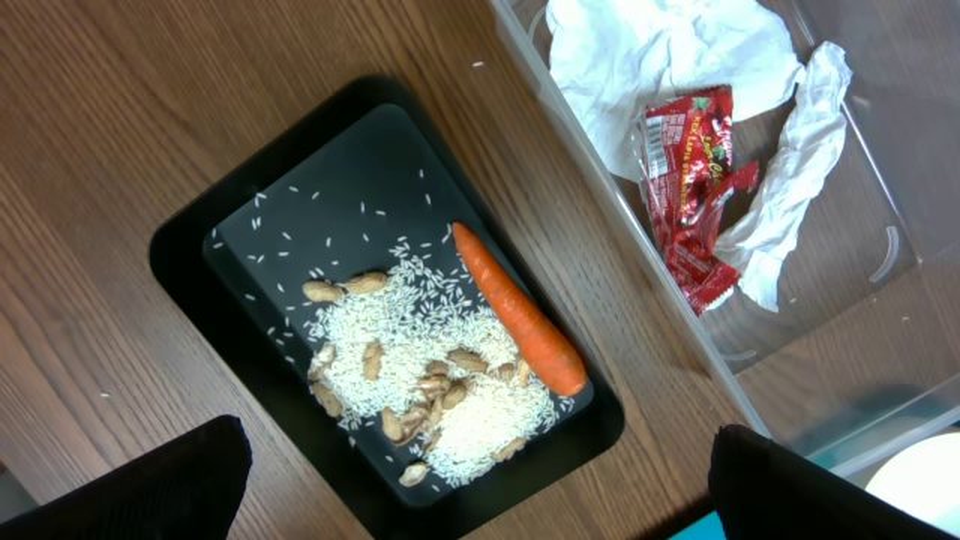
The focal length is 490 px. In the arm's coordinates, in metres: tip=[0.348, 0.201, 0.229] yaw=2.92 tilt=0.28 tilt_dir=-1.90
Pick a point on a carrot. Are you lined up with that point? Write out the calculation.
Carrot: at (518, 315)
Going straight down, the gripper lands at: (470, 262)
Offset right in the image ~ 0.031 m
Offset up in the image ~ -0.034 m
Image right, in the arm's axes = (cos(yaw), sin(yaw)) = (cos(2.92), sin(2.92)) = (-0.976, 0.220)
Image up, in the arm's axes = (-sin(yaw), cos(yaw)) = (-0.220, -0.976)
Move = offset right * image right + offset up * image up = 0.031 * (-0.976, 0.220) + (-0.034) * (-0.220, -0.976) = (-0.023, 0.040) m
Target = tip + move = (0.348, 0.201) + (-0.023, 0.040) = (0.325, 0.241) m
Length of the move = sqrt((-0.023)**2 + 0.040**2) = 0.046 m
Lined up (within 0.02 m)? 0.046 >= 0.02, so no
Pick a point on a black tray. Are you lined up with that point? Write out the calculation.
Black tray: at (270, 195)
Going straight down, the gripper lands at: (470, 262)
Offset right in the image ~ -0.131 m
Offset up in the image ~ 0.040 m
Image right, in the arm's axes = (cos(yaw), sin(yaw)) = (cos(2.92), sin(2.92)) = (-0.976, 0.220)
Image up, in the arm's axes = (-sin(yaw), cos(yaw)) = (-0.220, -0.976)
Move = offset right * image right + offset up * image up = -0.131 * (-0.976, 0.220) + 0.040 * (-0.220, -0.976) = (0.119, -0.068) m
Target = tip + move = (0.348, 0.201) + (0.119, -0.068) = (0.467, 0.133) m
Length of the move = sqrt(0.119**2 + (-0.068)**2) = 0.137 m
Lined up (within 0.02 m)? 0.137 >= 0.02, so no
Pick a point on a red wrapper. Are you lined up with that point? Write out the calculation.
Red wrapper: at (690, 167)
Going straight down, the gripper lands at: (470, 262)
Offset right in the image ~ 0.132 m
Offset up in the image ~ 0.060 m
Image right, in the arm's axes = (cos(yaw), sin(yaw)) = (cos(2.92), sin(2.92)) = (-0.976, 0.220)
Image up, in the arm's axes = (-sin(yaw), cos(yaw)) = (-0.220, -0.976)
Move = offset right * image right + offset up * image up = 0.132 * (-0.976, 0.220) + 0.060 * (-0.220, -0.976) = (-0.142, -0.030) m
Target = tip + move = (0.348, 0.201) + (-0.142, -0.030) = (0.206, 0.171) m
Length of the move = sqrt((-0.142)**2 + (-0.030)**2) = 0.145 m
Lined up (within 0.02 m)? 0.145 >= 0.02, so no
